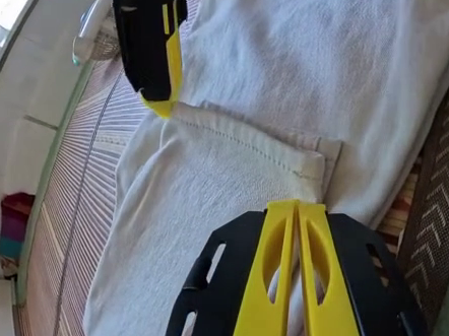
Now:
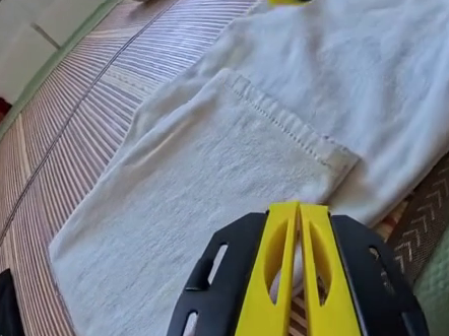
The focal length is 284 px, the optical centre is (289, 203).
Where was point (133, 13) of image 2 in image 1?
[107, 72]
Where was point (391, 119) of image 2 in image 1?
[364, 81]
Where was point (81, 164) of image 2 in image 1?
[97, 236]
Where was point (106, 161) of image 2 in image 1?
[114, 227]
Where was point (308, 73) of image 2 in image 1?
[260, 67]
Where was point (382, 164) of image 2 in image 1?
[370, 140]
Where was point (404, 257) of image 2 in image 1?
[431, 243]
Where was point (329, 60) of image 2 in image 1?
[279, 43]
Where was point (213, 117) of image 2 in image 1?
[184, 154]
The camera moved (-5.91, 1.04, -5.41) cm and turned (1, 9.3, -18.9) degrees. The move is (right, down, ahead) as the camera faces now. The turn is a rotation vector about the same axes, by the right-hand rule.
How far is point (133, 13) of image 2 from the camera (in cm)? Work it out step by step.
Match in image 1: (107, 72)
Lens distortion: too large to triangulate
Depth by eye ≈ 101.7 cm
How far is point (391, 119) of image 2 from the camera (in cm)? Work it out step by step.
Match in image 1: (364, 81)
Lens distortion: too large to triangulate
Depth by eye ≈ 32.4 cm
